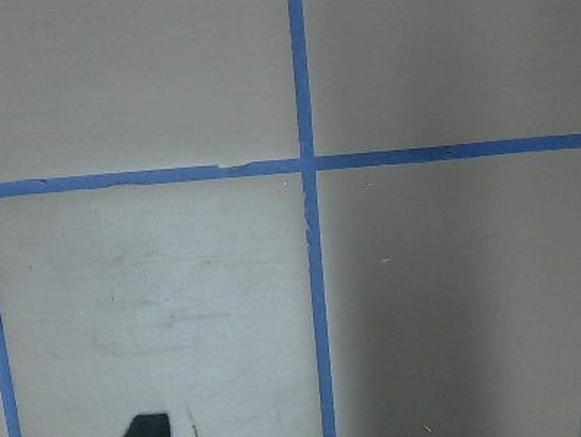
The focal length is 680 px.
depth from camera for the point at (203, 195)
Give it in inches. Use a full sentence. Answer: The picture puts the point at (203, 195) at a depth of 19.4 inches.
Estimate how far from the lens the point at (393, 410) is. Give it in inches. Use a full sentence. Answer: From where the picture was taken, the point at (393, 410) is about 19.9 inches away.
What's the camera depth reading for the point at (533, 305)? Give it in inches. Use a full sentence. Answer: The point at (533, 305) has a depth from the camera of 19.2 inches.
Find the distance between the point at (345, 382) and the camera. Give it in inches. Use a full sentence. Answer: The point at (345, 382) appears at a camera distance of 19.8 inches.
What's the 3D distance the point at (523, 242) to the point at (533, 305)? Give it in inches. Use a full sentence. Answer: The segment joining the point at (523, 242) and the point at (533, 305) has a length of 1.9 inches.
So how far away from us is the point at (523, 242) in this picture? Give it in inches. Use a full sentence. Answer: From the lens, the point at (523, 242) is about 19.0 inches away.
Taking 30 inches as the threshold, is the point at (430, 26) beyond it from the camera? (yes/no) Answer: no
Depth of the point at (479, 77) from the viewer? Give it in inches. Use a full sentence. Answer: From where the picture was taken, the point at (479, 77) is about 18.5 inches away.
